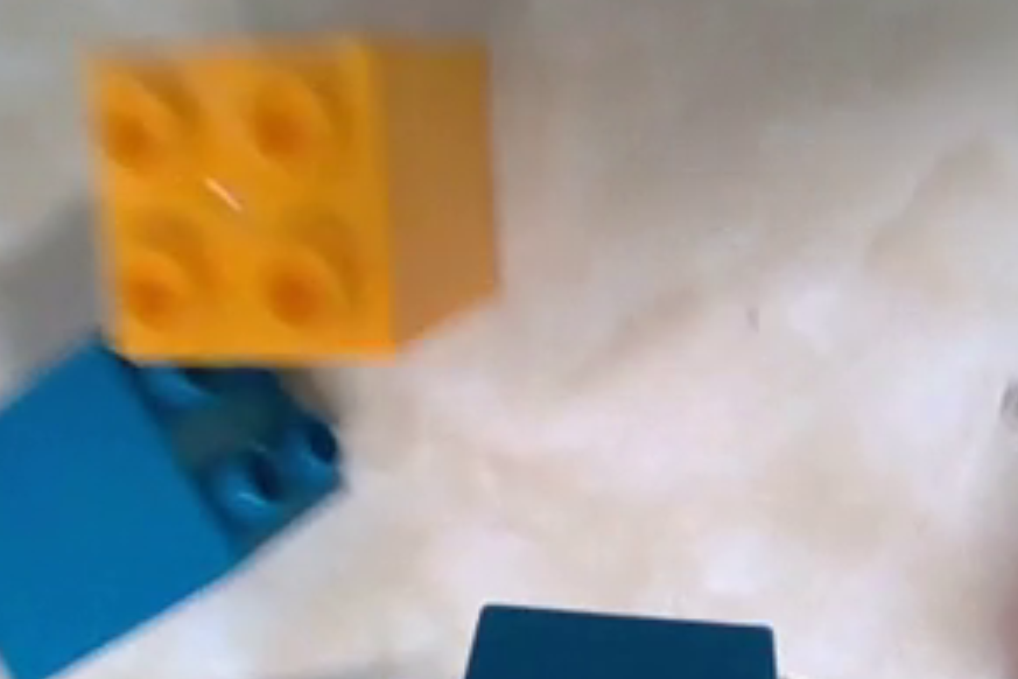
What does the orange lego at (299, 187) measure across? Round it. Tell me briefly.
3 cm wide.

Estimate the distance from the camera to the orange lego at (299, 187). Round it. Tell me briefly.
Looks like 14 cm.

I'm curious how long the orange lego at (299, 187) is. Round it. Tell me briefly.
That's around 5 cm.

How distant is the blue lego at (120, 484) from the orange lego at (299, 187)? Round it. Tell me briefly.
Looks like 4 cm.

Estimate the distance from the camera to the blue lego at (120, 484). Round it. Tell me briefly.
16 cm.

